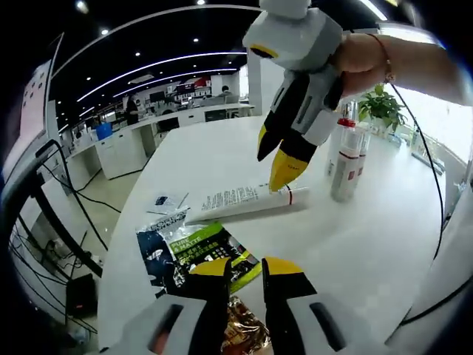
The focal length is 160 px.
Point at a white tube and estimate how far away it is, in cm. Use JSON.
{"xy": [245, 199], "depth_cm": 21.4}
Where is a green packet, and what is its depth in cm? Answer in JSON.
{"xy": [211, 243], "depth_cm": 17.9}
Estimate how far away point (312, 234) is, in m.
0.183
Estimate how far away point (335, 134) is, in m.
0.227
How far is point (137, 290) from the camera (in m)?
0.118
